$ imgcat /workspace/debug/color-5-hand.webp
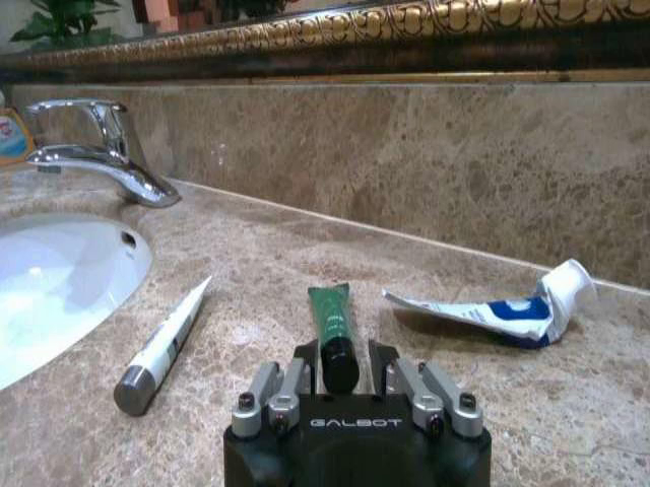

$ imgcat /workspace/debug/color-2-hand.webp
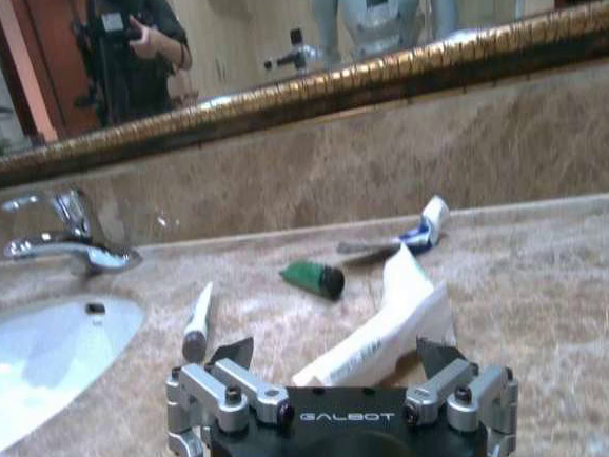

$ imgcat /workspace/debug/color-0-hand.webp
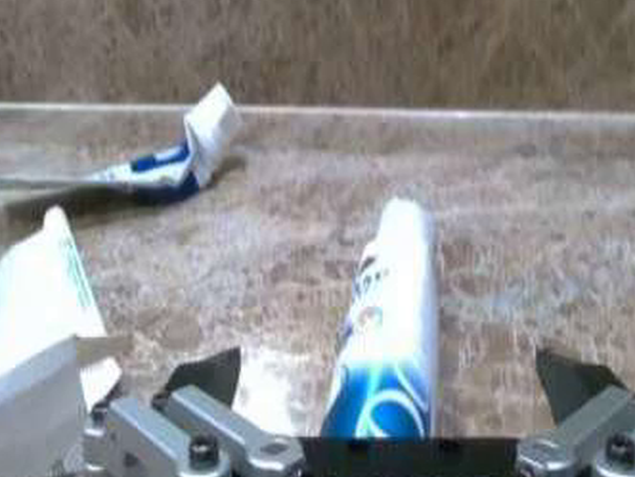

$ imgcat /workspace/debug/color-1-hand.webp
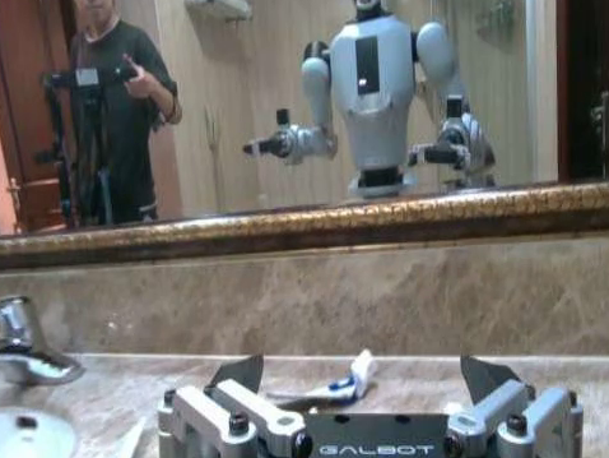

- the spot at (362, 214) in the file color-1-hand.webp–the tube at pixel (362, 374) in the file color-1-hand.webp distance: 0.164 m
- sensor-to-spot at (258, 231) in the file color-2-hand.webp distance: 0.597 m
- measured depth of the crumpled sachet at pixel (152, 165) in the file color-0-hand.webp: 0.363 m
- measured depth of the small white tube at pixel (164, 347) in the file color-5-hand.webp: 0.238 m
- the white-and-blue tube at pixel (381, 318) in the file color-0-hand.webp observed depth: 0.227 m
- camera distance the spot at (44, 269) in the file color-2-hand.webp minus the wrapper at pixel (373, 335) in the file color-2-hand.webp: 0.482 m
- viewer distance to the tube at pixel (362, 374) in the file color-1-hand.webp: 0.538 m
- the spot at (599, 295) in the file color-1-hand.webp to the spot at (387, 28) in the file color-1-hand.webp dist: 0.990 m
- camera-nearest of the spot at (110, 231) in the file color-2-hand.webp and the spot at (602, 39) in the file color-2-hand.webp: The spot at (602, 39) in the file color-2-hand.webp
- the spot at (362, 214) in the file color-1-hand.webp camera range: 0.581 m
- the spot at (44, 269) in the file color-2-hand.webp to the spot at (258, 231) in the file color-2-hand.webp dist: 0.501 m
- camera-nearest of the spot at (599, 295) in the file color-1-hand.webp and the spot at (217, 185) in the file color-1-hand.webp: The spot at (599, 295) in the file color-1-hand.webp
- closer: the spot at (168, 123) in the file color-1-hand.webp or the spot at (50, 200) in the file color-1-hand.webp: The spot at (168, 123) in the file color-1-hand.webp
